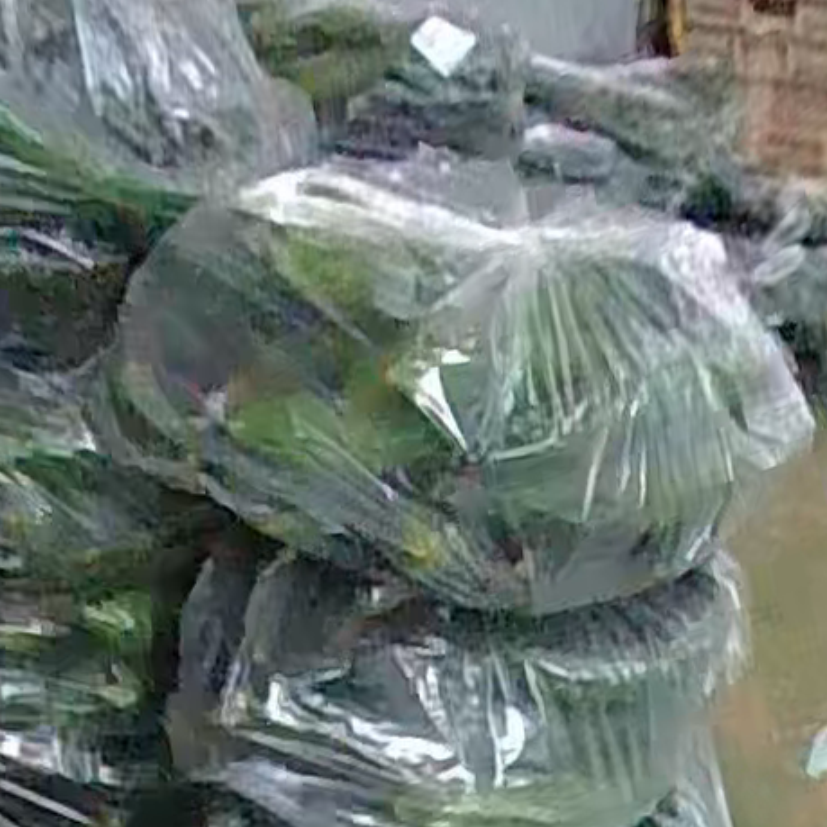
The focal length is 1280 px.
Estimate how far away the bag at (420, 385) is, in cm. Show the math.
Edges: (136, 270), (796, 452)
Actual size: about 31.4 cm
Size in the image = sqrt((796 - 136)^2 + (452 - 270)^2) = 685 px
Depth = focal length * actual size / size in the image = 1280 * 31.4 / 685 = 58.7 cm
